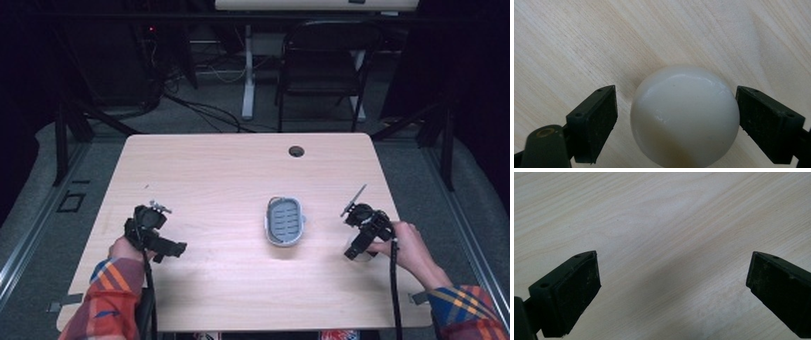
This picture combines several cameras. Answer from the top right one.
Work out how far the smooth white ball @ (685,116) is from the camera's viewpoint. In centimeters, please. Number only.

7.6

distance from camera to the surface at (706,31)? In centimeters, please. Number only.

11.2

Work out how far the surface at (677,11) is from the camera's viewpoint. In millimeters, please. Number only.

110

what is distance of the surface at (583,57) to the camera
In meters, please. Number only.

0.117

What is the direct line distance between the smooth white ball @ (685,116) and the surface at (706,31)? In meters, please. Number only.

0.069

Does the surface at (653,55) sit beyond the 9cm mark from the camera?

yes

